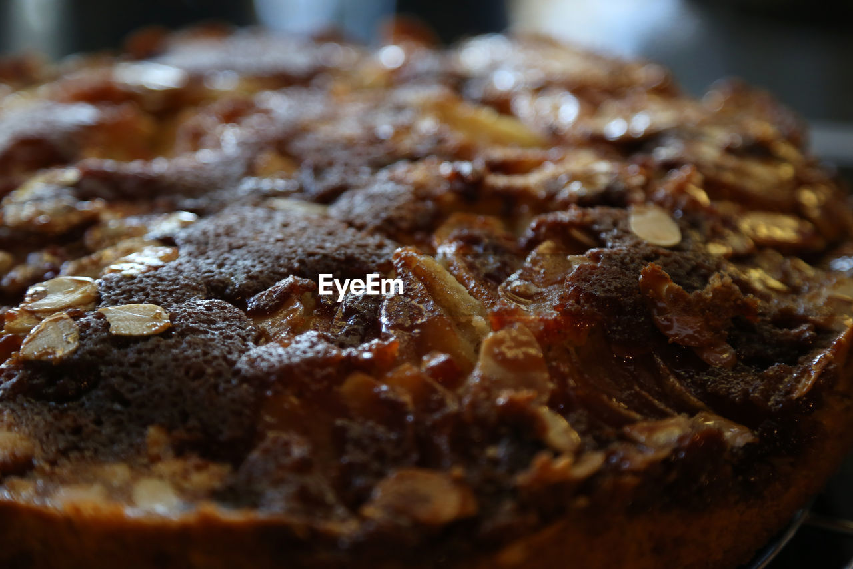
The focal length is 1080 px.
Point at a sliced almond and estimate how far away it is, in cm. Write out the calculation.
Location: (60, 294)
Endpoints: (20, 303), (97, 289)
Apparent span = sqrt((97 - 20)**2 + (303 - 289)**2) = 78 px
Actual span ~ 1.9 cm
Distance from the camera = focal length * actual span / apparent span = 1080 * 1.9 / 78 = 26.3 cm
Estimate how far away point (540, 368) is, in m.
0.239
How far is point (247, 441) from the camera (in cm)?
23.2
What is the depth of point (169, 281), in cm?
26.3
